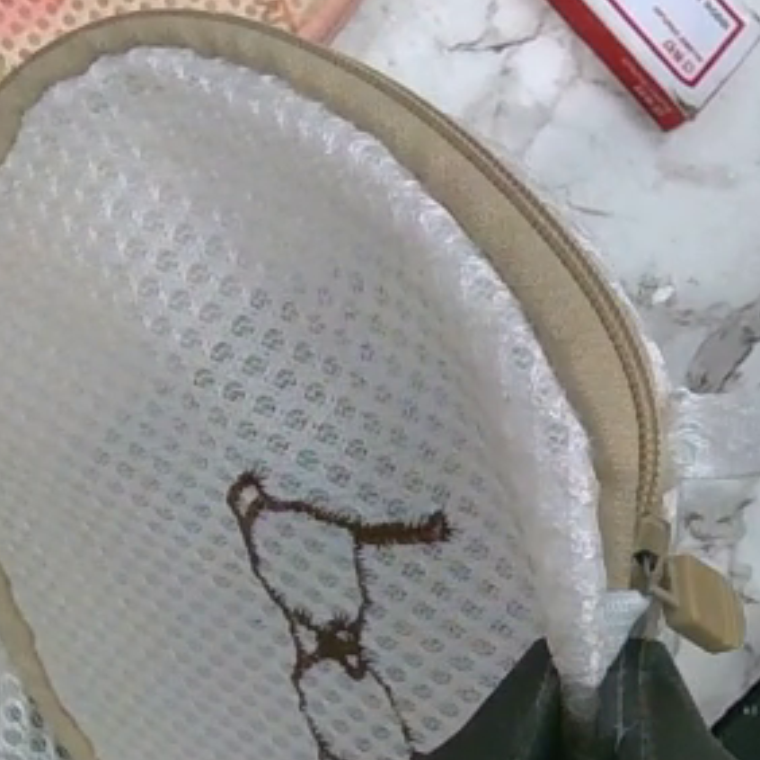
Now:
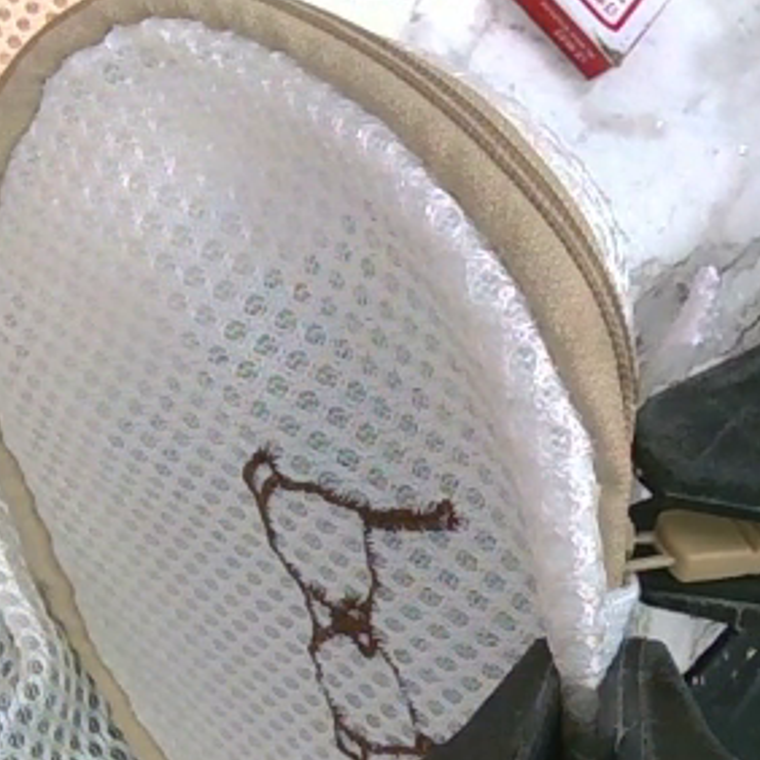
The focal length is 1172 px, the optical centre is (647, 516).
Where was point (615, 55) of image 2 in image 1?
[690, 109]
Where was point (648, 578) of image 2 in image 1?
moved
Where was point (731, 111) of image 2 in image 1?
out of view
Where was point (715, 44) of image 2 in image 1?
out of view
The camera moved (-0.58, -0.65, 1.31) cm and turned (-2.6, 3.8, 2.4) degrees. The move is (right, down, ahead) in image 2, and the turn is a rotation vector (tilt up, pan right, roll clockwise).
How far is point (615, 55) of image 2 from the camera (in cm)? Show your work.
Match in image 1: (690, 109)
Lens distortion: small
Without the rotation = (690, 109) rotated by (2.6, -3.8, -2.4) degrees = (594, 48)
Parallax in x = 594 - 615 = -21 px
Pixels from centre = 594 - 647 = -53 px
Depth = (focal length · move right - pixels from centre · move ahead) / parallax = (1172 · (-0.58) - (-53) · 1.31) / (-21) = (-679.76 - (-69.43)) / (-21) = -610.33 / (-21) = 29.1 cm
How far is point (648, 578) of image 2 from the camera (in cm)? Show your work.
Match in image 1: it moved, so can't triangulate
Depth ≈ 14.2 cm
